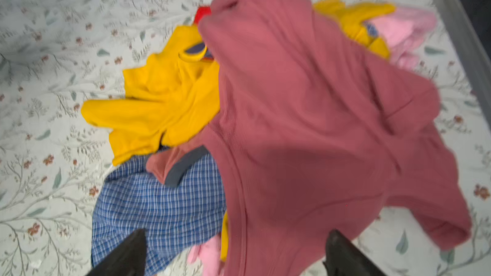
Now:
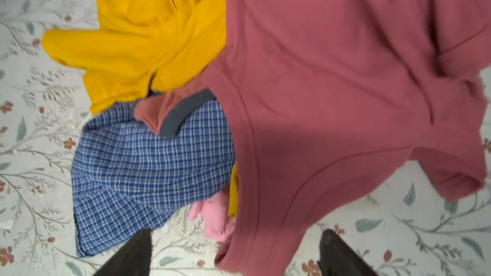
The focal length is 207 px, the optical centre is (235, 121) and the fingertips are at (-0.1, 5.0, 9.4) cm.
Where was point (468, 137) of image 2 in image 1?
[443, 185]
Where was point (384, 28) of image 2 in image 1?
[341, 97]
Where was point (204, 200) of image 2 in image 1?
[201, 244]
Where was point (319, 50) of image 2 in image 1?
[293, 114]
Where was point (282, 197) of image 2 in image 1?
[268, 243]
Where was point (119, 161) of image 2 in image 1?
[131, 208]
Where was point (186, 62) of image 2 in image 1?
[189, 123]
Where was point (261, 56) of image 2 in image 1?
[247, 118]
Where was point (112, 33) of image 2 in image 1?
[133, 100]
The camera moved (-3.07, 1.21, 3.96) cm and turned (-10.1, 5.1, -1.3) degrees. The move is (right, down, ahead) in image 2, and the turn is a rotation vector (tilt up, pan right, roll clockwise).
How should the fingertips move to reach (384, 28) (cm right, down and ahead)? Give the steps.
Match in image 1: (341, 97)
Lens distortion: small
With the camera's turn undone = (341, 97) rotated by (10.1, -5.1, 1.3) degrees = (323, 63)
Disparity in x = 323 - 384 = -61 px
Pixels from centre = 323 - 235 = 88 px
Depth = (focal length * move right - pixels from centre * move ahead) / disparity = (207 * (-3.07) - 88 * 3.96) / (-61) = (-635.49 - 348.48) / (-61) = -983.97 / (-61) = 16.1 cm
Right of the camera ≈ 11.7 cm
Down from the camera ≈ -6.8 cm
Offset = (right, down, depth) - fingertips = (11.7, -6.8, 16.1) - (-0.1, 5.0, 9.4) = (11.8, -11.8, 6.7) cm
If I closed now, would that point be between the fingertips? no
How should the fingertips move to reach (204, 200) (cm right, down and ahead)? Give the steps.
Match in image 1: (201, 244)
Lens distortion: small
With the camera's turn undone = (201, 244) rotated by (10.1, -5.1, 1.3) degrees = (183, 200)
Disparity in x = 183 - 204 = -21 px
Pixels from centre = 183 - 235 = -52 px
Depth = (focal length * move right - pixels from centre * move ahead) / disparity = (207 * (-3.07) - (-52) * 3.96) / (-21) = (-635.49 - (-205.92)) / (-21) = -429.57 / (-21) = 20.5 cm
Right of the camera ≈ -3.1 cm
Down from the camera ≈ 7.3 cm
Offset = (right, down, depth) - fingertips = (-3.1, 7.3, 20.5) - (-0.1, 5.0, 9.4) = (-3.0, 2.3, 11.1) cm
If I closed now, would that point be between the fingertips? no
